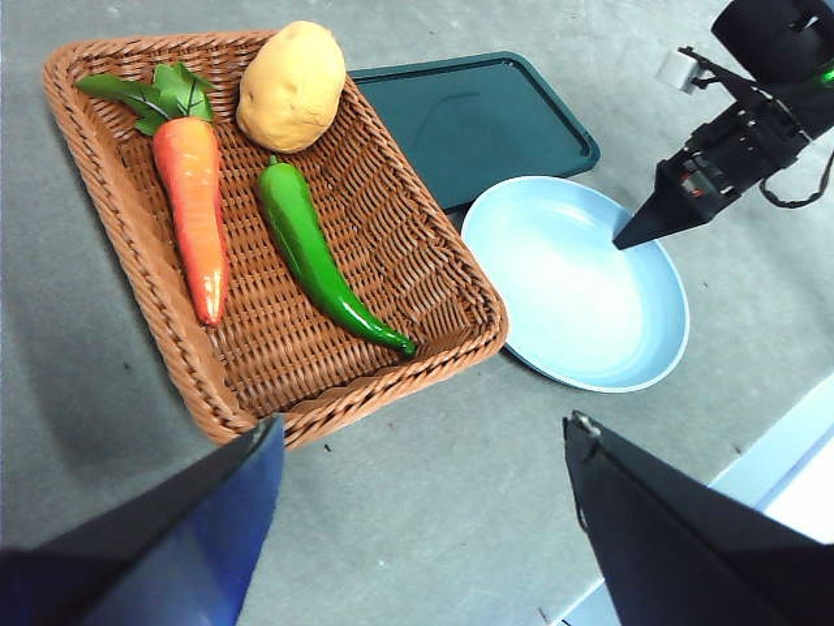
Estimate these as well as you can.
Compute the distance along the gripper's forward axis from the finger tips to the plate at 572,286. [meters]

0.352 m or so.

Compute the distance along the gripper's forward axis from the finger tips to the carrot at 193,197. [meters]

0.250 m or so.

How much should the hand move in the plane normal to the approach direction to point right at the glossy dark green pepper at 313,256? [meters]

Move the gripper 0.072 m left and 0.025 m down.

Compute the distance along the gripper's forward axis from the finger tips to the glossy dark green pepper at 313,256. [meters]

0.248 m or so.

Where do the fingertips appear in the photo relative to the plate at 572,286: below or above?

In the photo, the fingertips are below the plate at 572,286.

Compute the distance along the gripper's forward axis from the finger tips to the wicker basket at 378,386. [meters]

0.168 m or so.

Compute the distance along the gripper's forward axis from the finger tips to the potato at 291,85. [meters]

0.304 m or so.

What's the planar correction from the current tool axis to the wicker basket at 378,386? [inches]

To line the gripper up with the wicker basket at 378,386 in its own frame, it should move 1.0 in left and 3.0 in down.

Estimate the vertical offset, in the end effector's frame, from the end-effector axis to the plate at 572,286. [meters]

The gripper's vertical error to the plate at 572,286, expressed in its own frame, is 0.078 m down.

